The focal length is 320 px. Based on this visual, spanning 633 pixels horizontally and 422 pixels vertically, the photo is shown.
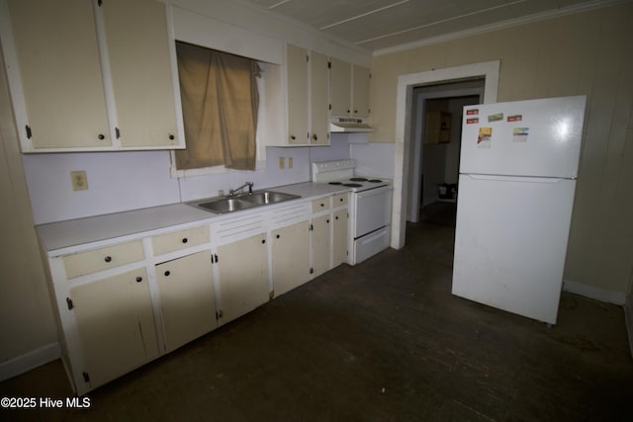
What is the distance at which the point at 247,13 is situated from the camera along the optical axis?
8.25 feet

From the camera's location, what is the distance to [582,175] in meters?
2.77

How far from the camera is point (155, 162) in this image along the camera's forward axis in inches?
95.8

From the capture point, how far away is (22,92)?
161 centimetres

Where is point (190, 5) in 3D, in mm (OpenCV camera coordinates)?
(-862, -1406, 2158)

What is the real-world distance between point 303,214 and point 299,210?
0.25 ft

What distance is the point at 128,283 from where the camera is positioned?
6.01ft

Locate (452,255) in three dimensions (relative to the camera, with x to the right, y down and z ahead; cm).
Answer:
(167, 55, 388)

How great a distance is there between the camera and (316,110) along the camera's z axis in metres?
3.25

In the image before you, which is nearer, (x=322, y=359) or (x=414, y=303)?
(x=322, y=359)

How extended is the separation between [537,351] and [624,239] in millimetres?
1405

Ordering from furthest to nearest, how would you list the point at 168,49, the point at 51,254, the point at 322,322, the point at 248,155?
the point at 248,155 > the point at 322,322 > the point at 168,49 > the point at 51,254

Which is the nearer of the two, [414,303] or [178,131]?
[178,131]

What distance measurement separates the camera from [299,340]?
229cm

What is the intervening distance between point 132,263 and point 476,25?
11.5ft

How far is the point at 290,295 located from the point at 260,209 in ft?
2.99

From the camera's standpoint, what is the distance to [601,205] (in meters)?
2.72

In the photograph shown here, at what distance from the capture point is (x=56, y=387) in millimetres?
1899

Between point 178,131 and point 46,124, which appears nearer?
point 46,124

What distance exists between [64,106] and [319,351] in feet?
7.01

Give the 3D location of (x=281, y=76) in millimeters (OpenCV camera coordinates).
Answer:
(-323, -1239, 2908)

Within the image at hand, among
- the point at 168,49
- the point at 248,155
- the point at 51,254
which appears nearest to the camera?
the point at 51,254

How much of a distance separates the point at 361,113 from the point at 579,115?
221 cm
